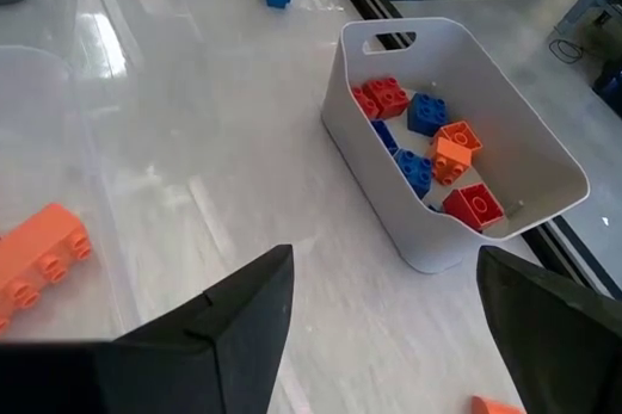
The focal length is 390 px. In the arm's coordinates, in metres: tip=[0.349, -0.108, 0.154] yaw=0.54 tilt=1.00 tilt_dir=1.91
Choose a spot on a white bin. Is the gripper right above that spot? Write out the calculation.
White bin: at (455, 140)
Going straight down, the gripper lands at: (288, 371)
Offset right in the picture ≈ 0.129 m
Offset up in the picture ≈ 0.196 m
Picture right, in the arm's axes = (cos(yaw), sin(yaw)) = (cos(0.54), sin(0.54)) = (0.858, 0.514)
Picture up, in the arm's axes = (-sin(yaw), cos(yaw)) = (-0.514, 0.858)
Move = offset right · picture right + offset up · picture up = 0.129 · (0.858, 0.514) + 0.196 · (-0.514, 0.858) = (0.010, 0.234) m
Goal = tip + move = (0.349, -0.108) + (0.010, 0.234) = (0.359, 0.126) m
Length of the move = √(0.010² + 0.234²) = 0.234 m
Lined up (within 0.02 m)? 0.234 ≥ 0.02, so no
